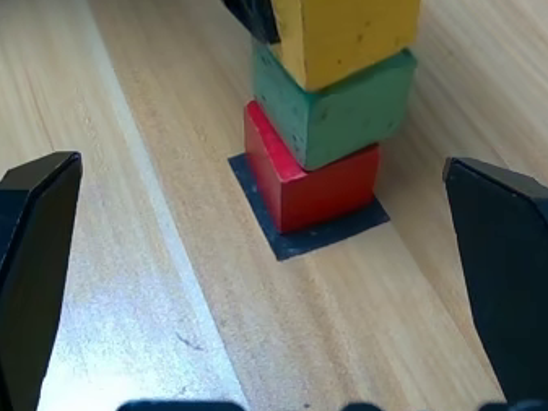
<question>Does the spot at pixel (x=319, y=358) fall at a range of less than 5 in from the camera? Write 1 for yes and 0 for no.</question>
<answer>0</answer>
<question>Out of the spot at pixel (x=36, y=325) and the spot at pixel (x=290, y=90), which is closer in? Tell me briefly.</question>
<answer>the spot at pixel (x=36, y=325)</answer>
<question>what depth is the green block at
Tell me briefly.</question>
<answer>Close to 8.1 in.</answer>
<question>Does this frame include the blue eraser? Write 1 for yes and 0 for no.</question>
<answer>0</answer>
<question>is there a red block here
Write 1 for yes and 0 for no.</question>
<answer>1</answer>
